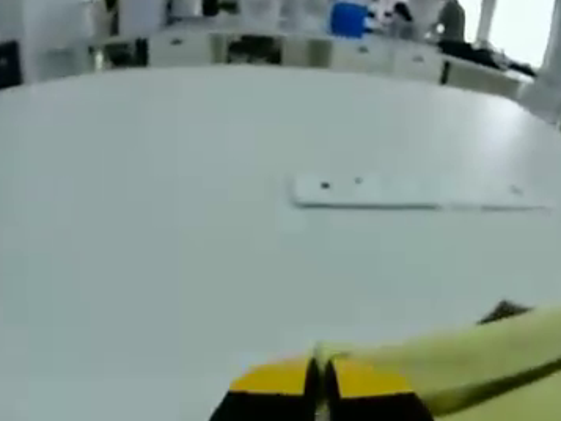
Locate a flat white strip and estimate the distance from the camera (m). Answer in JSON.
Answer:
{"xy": [415, 192], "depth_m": 0.286}

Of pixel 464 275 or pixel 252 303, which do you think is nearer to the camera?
pixel 252 303

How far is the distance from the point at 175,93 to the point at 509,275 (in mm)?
537

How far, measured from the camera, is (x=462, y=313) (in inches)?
6.72

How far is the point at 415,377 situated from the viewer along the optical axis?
0.113 meters

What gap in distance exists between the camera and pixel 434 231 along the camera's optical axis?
0.782ft

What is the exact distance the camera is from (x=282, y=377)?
96 millimetres

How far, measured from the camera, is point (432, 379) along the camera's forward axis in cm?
11.3

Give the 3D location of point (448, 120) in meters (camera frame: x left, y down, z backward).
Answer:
(-0.284, -0.157, -0.503)

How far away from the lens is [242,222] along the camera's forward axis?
9.34 inches

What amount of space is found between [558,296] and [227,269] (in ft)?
0.781

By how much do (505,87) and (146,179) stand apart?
2.823 m

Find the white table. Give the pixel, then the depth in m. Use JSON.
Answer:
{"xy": [117, 258], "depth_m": 0.198}

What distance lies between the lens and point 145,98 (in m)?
0.502

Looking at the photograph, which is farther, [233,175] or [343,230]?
[233,175]

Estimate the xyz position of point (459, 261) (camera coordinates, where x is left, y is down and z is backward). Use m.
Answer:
(-0.126, 0.036, -0.209)

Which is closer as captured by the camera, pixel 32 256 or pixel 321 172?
pixel 32 256

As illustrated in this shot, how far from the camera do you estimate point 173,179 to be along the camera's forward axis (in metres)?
0.283

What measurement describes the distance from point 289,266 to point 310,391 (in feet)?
0.374
